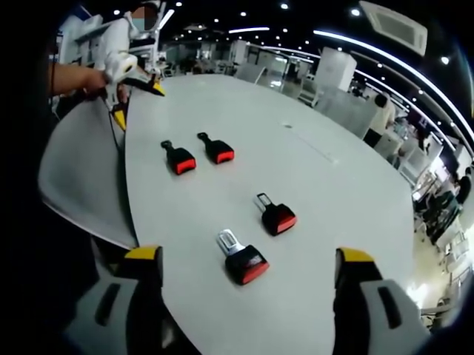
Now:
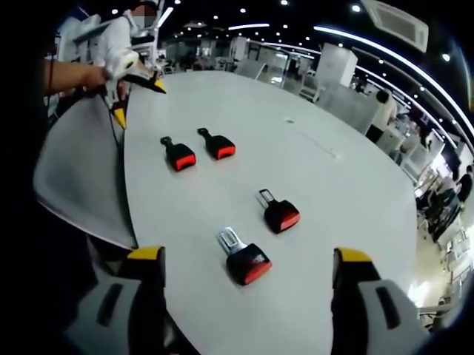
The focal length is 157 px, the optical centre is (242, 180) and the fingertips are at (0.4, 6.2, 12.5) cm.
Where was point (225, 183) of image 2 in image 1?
[224, 187]
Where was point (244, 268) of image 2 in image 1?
[242, 269]
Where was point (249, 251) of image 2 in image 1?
[247, 252]
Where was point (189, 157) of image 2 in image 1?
[189, 161]
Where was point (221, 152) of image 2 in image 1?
[221, 157]
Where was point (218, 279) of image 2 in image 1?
[216, 280]
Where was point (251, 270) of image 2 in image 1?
[249, 270]
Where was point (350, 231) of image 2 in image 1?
[347, 234]
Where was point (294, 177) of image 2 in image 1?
[291, 181]
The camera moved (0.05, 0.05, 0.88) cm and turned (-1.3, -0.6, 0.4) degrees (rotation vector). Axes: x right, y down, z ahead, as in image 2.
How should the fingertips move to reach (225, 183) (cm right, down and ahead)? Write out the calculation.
In image 1: (224, 187)
Lens distortion: small
With the camera's turn undone = (224, 187) rotated by (1.3, 0.6, -0.4) degrees = (226, 184)
Disparity in x = 226 - 225 = 1 px, too small to triangulate
Depth ≈ 30.6 cm
Right of the camera = (x - centre x) × depth / focal length = (225 - 242) × 30.6 / 157 = -3.3 cm
Down from the camera = (y - centre y) × depth / focal length = (183 - 180) × 30.6 / 157 = 0.6 cm
From the fingertips = (right, down, depth) - fingertips = (-3.3, 0.6, 30.6) - (0.4, 6.2, 12.5) = (-3.7, -5.6, 18.1) cm
Between the fingers? no
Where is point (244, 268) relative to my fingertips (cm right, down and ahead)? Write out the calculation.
In image 1: (242, 269)
Lens distortion: too large to triangulate
Depth ≈ 17.9 cm
Right of the camera ≈ 0.2 cm
Down from the camera ≈ 11.3 cm
From the fingertips = (right, down, depth) - fingertips = (0.2, 11.3, 17.9) - (0.4, 6.2, 12.5) = (-0.2, 5.1, 5.4) cm
Between the fingers? no
